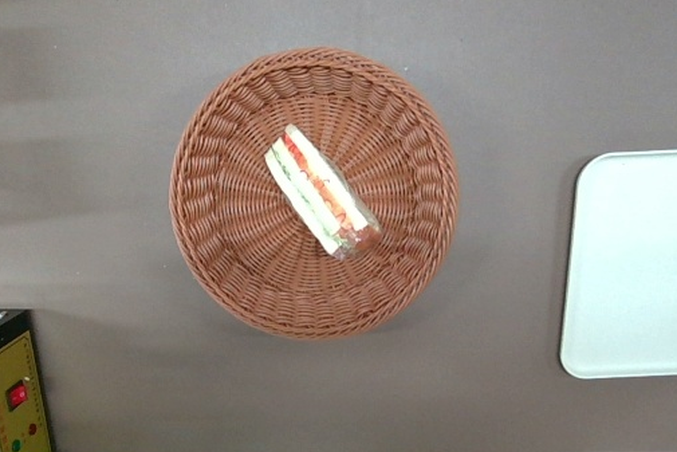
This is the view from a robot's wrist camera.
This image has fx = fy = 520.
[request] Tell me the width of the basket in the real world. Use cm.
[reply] 29
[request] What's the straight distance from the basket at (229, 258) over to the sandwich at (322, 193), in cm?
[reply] 16
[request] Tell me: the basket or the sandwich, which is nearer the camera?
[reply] sandwich
